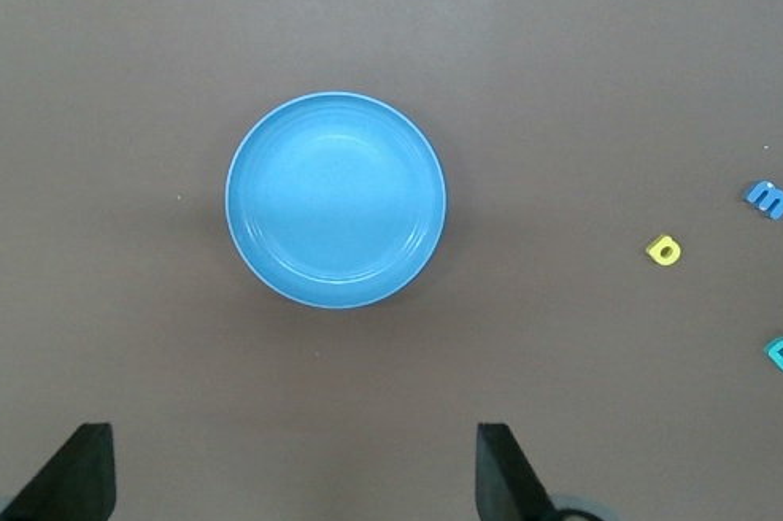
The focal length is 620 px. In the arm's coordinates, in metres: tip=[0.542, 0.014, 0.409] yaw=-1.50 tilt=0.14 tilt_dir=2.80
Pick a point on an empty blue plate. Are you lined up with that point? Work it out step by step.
Empty blue plate: at (334, 202)
Going straight down, the gripper lands at: (349, 174)
Error right in the image: about -0.014 m
Error up in the image: about -0.026 m
Image right, in the arm's axes = (cos(yaw), sin(yaw)) = (cos(-1.50), sin(-1.50)) = (0.071, -0.997)
Image up, in the arm's axes = (-sin(yaw), cos(yaw)) = (0.997, 0.071)
Move = error right * image right + error up * image up = -0.014 * (0.071, -0.997) + (-0.026) * (0.997, 0.071) = (-0.027, 0.012) m
New position = tip + move = (0.542, 0.014) + (-0.027, 0.012) = (0.515, 0.026) m
Distance to move = sqrt((-0.027)^2 + 0.012^2) = 0.030 m
Lined up (within 0.02 m)? 0.030 >= 0.02, so no
